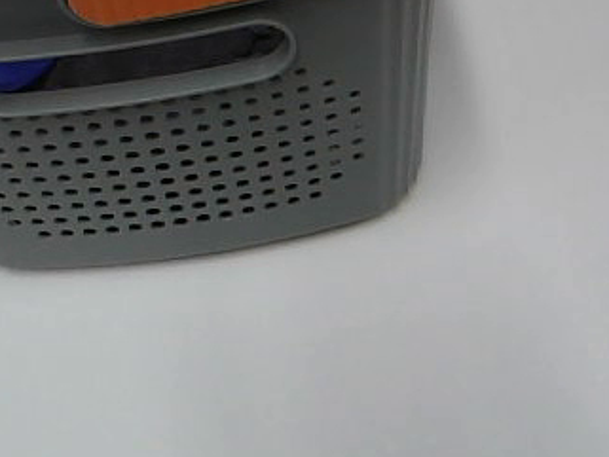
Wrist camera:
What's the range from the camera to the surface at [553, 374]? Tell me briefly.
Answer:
About 15.8 inches.
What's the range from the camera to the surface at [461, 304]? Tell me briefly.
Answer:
About 16.7 inches.
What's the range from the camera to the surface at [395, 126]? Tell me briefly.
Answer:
About 15.7 inches.
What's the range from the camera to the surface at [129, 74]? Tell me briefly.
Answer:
About 17.8 inches.
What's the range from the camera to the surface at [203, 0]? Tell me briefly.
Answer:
About 11.8 inches.
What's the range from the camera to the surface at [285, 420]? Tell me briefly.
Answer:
About 15.8 inches.
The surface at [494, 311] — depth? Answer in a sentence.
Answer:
I'd say 16.6 inches.
